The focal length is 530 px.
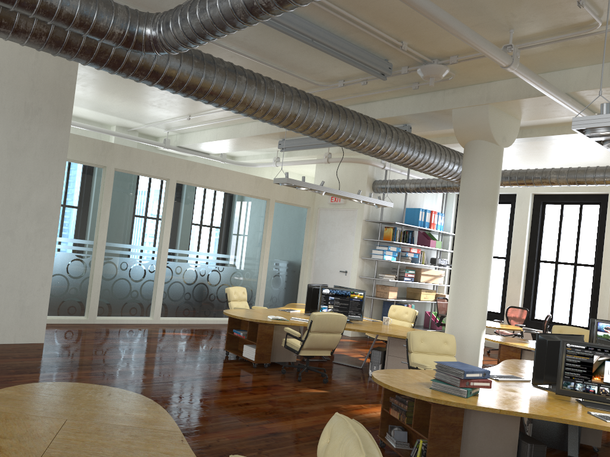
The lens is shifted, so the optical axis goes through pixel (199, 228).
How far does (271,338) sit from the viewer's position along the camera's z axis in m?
8.04

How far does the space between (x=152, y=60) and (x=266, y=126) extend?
234 inches

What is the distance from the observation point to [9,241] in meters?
7.61

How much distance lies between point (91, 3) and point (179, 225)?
24.0 ft

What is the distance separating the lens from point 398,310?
10214 millimetres

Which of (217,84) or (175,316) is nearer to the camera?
(217,84)

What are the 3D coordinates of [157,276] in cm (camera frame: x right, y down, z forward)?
(-87, 100, 1099)

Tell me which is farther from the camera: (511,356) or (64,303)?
(64,303)

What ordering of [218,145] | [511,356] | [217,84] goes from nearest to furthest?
[217,84] < [511,356] < [218,145]

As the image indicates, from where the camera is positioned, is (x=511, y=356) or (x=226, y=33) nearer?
(x=226, y=33)

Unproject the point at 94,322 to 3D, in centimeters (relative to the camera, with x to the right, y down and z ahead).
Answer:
(-202, 181, 1015)

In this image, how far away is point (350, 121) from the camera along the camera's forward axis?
6.95m

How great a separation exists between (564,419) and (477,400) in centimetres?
60

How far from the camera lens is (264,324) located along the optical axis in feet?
26.1

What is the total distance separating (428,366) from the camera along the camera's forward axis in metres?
6.01

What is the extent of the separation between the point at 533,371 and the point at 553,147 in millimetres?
7091

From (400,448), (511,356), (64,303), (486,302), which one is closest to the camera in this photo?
(400,448)

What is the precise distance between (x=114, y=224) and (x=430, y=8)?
7097 millimetres

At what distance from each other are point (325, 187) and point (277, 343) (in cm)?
273

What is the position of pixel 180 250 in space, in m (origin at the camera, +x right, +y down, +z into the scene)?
(-0.40, 0.48, 11.37)

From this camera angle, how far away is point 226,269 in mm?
12158

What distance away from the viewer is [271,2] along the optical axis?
135 inches

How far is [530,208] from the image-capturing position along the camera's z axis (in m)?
13.1
